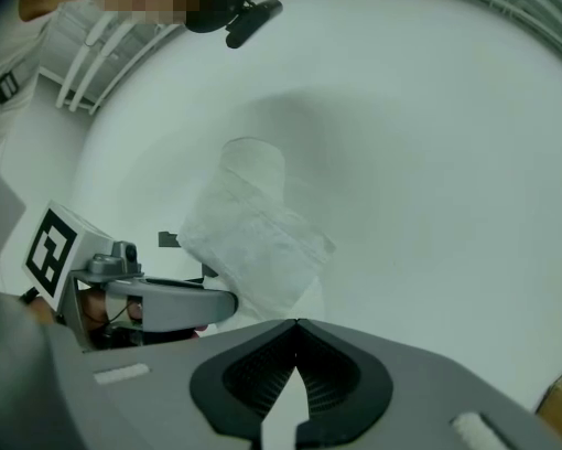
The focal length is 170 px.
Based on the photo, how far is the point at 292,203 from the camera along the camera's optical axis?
0.241 m

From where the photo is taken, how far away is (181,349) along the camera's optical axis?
0.186ft

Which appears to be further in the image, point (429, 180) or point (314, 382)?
point (429, 180)

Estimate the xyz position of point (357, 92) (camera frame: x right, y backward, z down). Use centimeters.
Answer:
(12.8, -23.5, -23.8)

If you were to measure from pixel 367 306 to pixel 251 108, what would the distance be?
1.301 feet

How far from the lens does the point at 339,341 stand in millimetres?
66

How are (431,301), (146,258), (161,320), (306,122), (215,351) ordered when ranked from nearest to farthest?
1. (215,351)
2. (161,320)
3. (431,301)
4. (306,122)
5. (146,258)

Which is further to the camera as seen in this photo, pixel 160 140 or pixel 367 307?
pixel 160 140

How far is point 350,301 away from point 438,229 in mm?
157

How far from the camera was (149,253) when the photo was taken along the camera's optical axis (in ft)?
1.094

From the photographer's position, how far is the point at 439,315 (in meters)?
0.152

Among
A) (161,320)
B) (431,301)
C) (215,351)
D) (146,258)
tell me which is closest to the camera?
(215,351)

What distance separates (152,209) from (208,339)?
1.314 feet

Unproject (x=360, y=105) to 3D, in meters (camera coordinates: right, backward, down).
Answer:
(0.128, -0.230, -0.204)

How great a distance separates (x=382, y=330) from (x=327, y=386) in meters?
0.173

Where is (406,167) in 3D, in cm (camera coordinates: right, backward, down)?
(17.6, -19.6, -8.7)

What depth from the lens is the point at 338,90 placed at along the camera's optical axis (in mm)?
246

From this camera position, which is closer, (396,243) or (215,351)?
(215,351)

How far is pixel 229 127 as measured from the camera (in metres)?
0.307

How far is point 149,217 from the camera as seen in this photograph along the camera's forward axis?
0.350 m

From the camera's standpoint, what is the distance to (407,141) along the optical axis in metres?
0.199

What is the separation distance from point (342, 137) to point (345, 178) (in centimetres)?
7.0

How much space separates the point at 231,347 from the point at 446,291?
267 millimetres
